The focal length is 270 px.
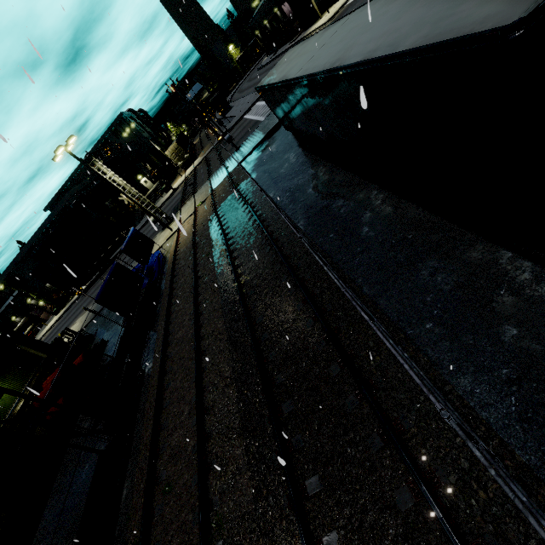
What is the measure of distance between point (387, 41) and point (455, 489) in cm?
701

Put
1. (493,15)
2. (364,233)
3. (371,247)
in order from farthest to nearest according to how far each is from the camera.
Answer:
(364,233) → (371,247) → (493,15)

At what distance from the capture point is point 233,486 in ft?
19.5

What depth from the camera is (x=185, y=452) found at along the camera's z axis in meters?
7.46

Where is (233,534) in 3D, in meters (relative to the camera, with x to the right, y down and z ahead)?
(-0.75, 5.10, 5.31)

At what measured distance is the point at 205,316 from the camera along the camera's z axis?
1122 centimetres

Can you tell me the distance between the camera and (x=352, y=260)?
7.99m

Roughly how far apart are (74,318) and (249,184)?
111 ft

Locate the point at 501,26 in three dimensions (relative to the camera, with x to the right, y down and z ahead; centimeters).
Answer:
(223, -238, 264)

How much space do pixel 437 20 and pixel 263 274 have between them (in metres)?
7.69

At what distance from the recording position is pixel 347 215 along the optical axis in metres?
9.55

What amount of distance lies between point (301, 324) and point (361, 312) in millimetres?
3618

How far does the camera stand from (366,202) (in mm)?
9227

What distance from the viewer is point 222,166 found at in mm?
27328

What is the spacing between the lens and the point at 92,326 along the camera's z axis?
25.8 metres

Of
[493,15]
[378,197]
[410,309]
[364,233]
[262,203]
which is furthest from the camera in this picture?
[262,203]

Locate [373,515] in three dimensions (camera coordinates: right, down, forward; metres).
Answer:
(1.50, 3.62, 4.05)

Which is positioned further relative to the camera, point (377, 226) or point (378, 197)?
point (378, 197)

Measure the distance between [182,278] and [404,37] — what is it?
1426 cm

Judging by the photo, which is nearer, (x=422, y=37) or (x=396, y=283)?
(x=422, y=37)

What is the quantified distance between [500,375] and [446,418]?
100 inches

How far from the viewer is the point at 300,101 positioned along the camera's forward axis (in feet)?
32.5
